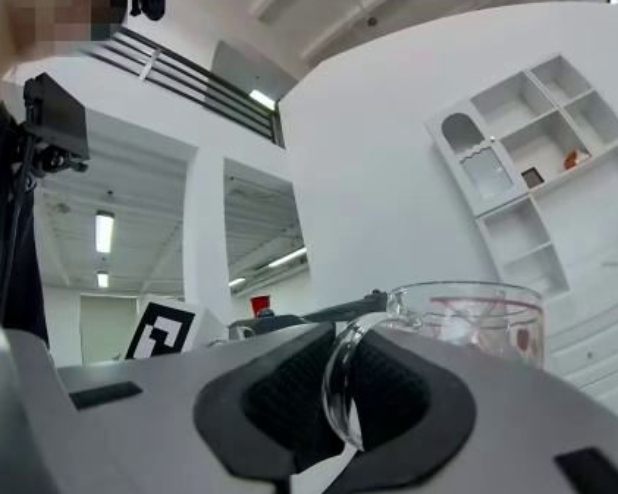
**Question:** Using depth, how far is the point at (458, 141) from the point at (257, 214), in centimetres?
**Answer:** about 280.6 centimetres

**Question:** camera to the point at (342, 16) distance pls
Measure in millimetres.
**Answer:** about 2751 millimetres

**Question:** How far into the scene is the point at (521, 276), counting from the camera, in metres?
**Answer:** about 0.895 metres

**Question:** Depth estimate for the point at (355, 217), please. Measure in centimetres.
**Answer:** about 169.2 centimetres

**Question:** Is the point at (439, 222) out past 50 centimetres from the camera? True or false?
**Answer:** true

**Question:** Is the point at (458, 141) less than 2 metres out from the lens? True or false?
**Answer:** true

